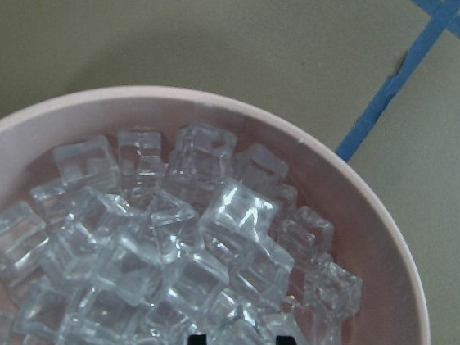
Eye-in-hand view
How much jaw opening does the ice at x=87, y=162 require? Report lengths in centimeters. 2.4 centimeters
